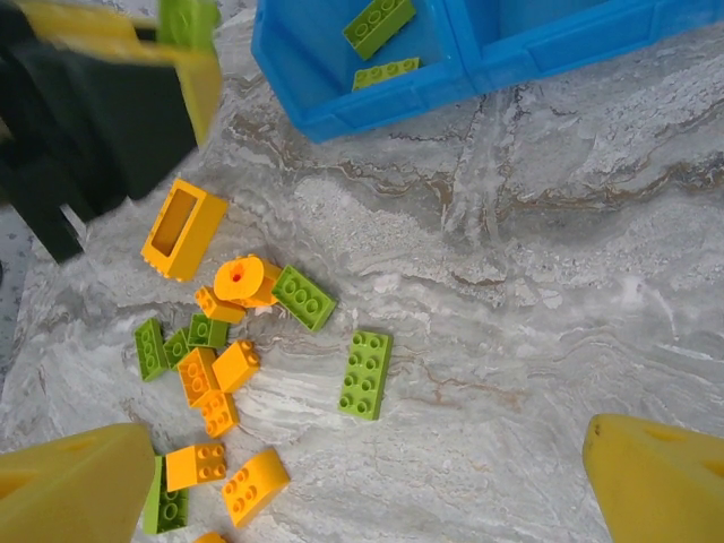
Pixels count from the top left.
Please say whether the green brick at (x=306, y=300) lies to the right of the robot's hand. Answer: No
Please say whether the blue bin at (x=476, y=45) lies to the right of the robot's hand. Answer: Yes
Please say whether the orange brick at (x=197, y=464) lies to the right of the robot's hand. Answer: No
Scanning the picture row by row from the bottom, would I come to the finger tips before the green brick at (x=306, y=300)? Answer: Yes
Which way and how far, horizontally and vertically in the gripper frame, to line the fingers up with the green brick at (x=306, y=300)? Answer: Left: 4.9cm and down: 11.2cm
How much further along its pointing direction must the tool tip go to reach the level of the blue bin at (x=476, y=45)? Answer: 25.7cm
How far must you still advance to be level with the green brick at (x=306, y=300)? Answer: 26.5cm
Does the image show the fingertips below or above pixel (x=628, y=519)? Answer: Above
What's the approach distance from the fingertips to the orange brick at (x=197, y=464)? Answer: 20.0cm
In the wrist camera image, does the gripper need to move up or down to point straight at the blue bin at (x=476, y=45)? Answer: Up
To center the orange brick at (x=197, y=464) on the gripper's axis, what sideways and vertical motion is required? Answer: Left: 14.2cm and down: 23.7cm
